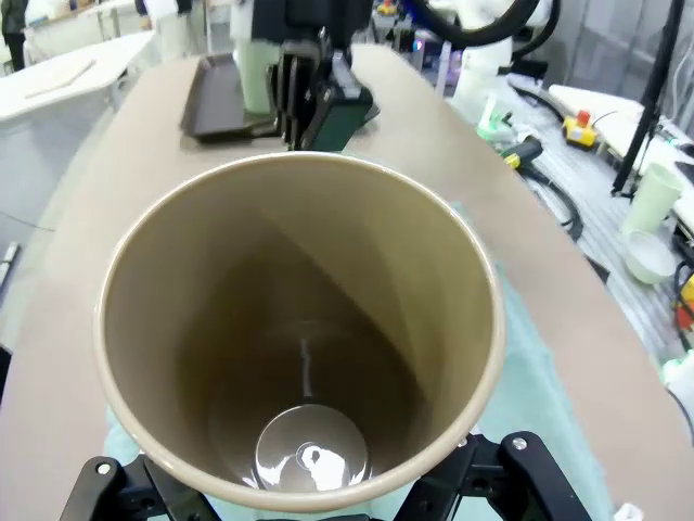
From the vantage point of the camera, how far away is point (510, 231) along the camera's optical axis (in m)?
0.406

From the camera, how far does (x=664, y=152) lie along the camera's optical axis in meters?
0.802

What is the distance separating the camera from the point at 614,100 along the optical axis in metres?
1.028

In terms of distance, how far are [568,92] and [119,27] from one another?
11.995 feet

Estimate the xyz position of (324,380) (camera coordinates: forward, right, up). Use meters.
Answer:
(0.176, -0.006, -0.051)

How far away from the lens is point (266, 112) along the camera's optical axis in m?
0.560

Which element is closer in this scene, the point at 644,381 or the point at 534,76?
the point at 644,381

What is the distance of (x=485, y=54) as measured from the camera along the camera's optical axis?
735 millimetres

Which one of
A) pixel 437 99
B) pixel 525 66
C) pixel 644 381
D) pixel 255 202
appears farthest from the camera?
pixel 525 66

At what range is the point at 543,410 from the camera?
0.242 meters

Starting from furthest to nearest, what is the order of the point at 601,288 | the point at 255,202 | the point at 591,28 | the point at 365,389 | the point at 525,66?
the point at 591,28 > the point at 525,66 > the point at 601,288 > the point at 365,389 > the point at 255,202

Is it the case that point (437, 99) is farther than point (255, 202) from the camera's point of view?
Yes

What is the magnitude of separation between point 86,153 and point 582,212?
9.169 feet

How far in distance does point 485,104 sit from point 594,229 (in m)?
0.379

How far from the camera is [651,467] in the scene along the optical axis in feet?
0.723

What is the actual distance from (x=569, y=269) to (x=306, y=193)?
1.173 ft

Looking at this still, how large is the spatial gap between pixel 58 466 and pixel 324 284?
257 mm

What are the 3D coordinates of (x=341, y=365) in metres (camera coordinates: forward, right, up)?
(0.170, 0.001, -0.042)

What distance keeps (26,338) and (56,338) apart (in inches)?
1.57

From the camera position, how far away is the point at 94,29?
2.732 m

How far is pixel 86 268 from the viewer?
0.348 meters

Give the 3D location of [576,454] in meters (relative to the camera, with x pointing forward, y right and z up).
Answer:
(0.218, 0.166, -0.129)

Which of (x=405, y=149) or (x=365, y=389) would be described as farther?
(x=405, y=149)
